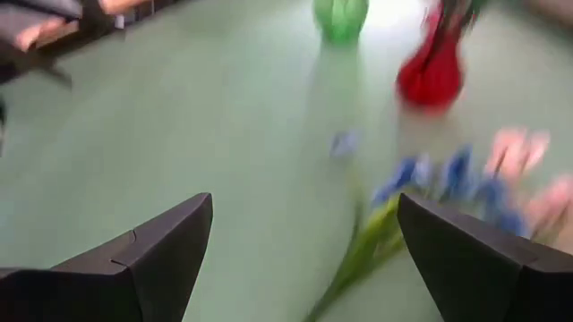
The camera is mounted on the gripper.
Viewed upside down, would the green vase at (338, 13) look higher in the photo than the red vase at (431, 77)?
no
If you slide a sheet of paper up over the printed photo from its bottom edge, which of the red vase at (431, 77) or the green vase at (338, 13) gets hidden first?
the red vase
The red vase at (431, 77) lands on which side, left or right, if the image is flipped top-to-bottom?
right
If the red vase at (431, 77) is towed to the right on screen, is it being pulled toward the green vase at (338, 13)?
no
